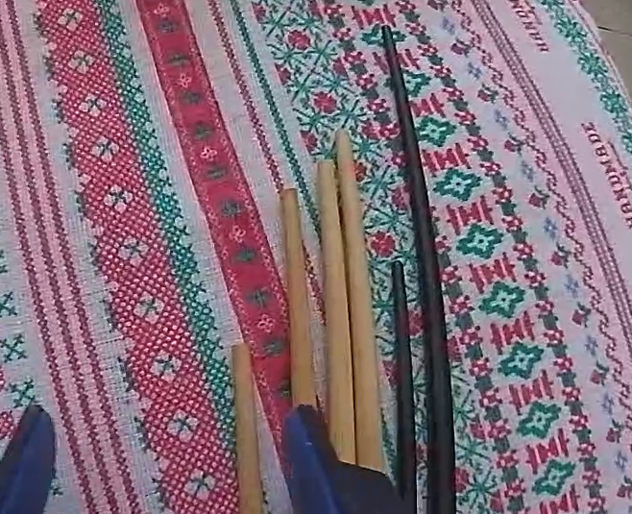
**Question:** Is the gap between the camera and the striped cloth located at [134, 53] smaller than 0.29 meters? Return a boolean.
**Answer:** True

**Question:** Need depth of the point at [515, 257] from the camera. A rough figure will do. Use a full sentence.
**Answer:** Seen from the camera, the point at [515, 257] lies at a depth of 0.17 meters.

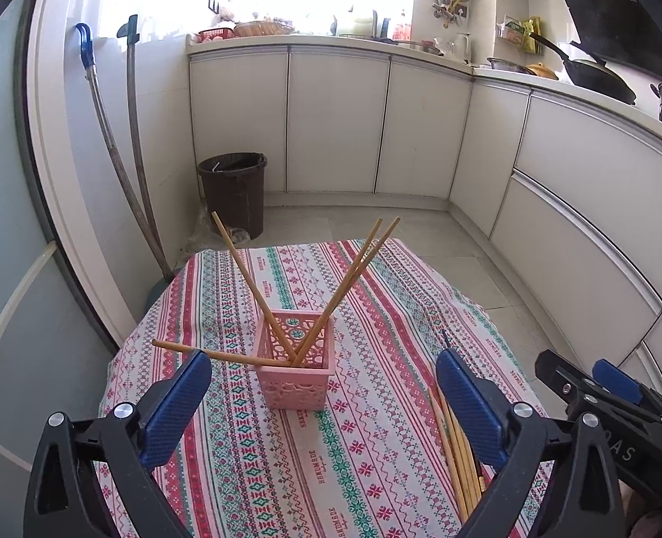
**Question:** Is the gap between the camera and the patterned tablecloth located at [244, 455] smaller than 0.18 meters? Return a boolean.
**Answer:** False

**Question:** Need depth of the point at [200, 368] from the camera. A rough figure will do. Use a full sentence.
**Answer:** Seen from the camera, the point at [200, 368] lies at a depth of 0.10 meters.

